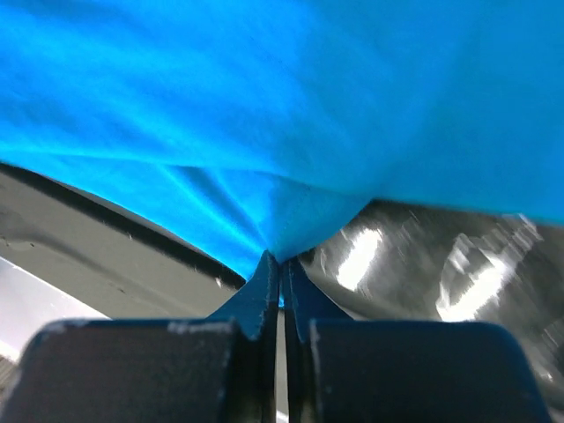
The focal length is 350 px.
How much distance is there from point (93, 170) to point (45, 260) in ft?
0.501

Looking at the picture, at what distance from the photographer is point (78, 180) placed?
7.20 inches

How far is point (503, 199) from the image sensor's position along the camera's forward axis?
109 millimetres

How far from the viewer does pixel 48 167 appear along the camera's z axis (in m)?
0.187

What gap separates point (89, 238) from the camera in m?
0.228

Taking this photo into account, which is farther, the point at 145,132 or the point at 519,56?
the point at 145,132

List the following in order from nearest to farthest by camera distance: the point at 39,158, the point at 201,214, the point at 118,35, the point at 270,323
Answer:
1. the point at 270,323
2. the point at 118,35
3. the point at 201,214
4. the point at 39,158

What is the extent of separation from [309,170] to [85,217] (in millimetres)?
162

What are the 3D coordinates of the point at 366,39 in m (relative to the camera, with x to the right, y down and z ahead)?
(0.024, -0.052, 0.102)

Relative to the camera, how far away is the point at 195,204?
0.160 metres

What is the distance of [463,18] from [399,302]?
108mm

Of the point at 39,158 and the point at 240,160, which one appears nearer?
the point at 240,160

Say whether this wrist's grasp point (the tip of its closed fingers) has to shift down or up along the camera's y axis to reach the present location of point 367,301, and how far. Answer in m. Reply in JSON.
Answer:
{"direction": "down", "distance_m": 0.020}

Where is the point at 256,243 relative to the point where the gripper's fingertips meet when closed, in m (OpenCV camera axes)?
(-0.011, -0.007, 0.002)

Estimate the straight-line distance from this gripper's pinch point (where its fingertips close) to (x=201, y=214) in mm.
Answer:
44

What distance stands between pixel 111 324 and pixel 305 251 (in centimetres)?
12.3

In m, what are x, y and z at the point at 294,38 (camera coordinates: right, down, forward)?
(0.003, -0.056, 0.108)

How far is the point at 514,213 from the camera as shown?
0.357 feet

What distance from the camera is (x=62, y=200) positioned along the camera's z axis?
0.218 meters

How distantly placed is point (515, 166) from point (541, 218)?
1.8 cm

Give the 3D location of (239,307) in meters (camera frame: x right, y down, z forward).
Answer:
(-0.012, 0.024, 0.088)

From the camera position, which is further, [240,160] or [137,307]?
[137,307]

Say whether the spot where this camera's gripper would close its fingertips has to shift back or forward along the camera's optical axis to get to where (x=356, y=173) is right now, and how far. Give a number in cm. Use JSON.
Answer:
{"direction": "back", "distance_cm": 2.5}

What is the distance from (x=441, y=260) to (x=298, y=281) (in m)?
0.059

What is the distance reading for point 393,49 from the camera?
101mm

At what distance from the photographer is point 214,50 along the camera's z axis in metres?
0.121

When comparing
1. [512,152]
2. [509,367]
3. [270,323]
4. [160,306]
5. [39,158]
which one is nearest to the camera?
[509,367]
